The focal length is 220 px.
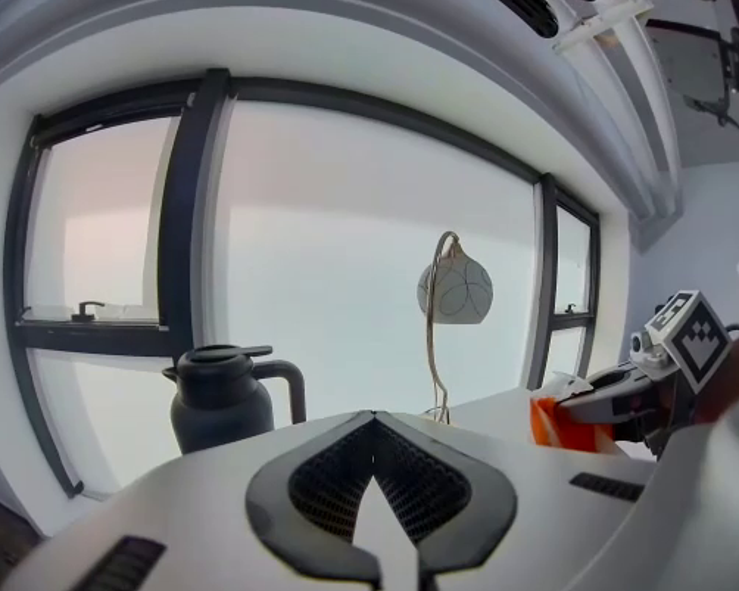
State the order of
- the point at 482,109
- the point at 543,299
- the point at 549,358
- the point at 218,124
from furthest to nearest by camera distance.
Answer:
the point at 549,358 > the point at 543,299 > the point at 482,109 > the point at 218,124

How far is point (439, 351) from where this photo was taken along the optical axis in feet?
3.053

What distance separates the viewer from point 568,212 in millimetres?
1188

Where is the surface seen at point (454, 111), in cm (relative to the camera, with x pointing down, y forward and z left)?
(-74.6, 72.3, -33.8)

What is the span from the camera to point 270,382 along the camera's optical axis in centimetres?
70.7

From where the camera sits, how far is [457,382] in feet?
3.231

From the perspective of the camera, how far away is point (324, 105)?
2.209 feet

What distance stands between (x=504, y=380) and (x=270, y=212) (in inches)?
55.64

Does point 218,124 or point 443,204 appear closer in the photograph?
point 218,124

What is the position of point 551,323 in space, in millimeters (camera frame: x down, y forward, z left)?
(159, 1105, -1085)

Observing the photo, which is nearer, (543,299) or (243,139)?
(243,139)

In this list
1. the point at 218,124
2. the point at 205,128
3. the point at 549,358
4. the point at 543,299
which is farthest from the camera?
the point at 549,358

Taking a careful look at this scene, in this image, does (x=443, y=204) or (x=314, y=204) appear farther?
(x=443, y=204)

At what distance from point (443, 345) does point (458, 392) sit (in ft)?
0.939

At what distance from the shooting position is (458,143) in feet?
2.845

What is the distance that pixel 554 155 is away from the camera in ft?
2.766

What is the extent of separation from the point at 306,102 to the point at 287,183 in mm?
330

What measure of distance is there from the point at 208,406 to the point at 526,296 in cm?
142.1

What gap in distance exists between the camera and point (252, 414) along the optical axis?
0.228 meters

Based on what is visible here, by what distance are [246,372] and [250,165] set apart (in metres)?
0.707

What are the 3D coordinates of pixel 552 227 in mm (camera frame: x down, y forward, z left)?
(-398, 1042, -1048)

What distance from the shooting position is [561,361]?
129.8 cm

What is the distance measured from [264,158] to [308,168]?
6.12 inches
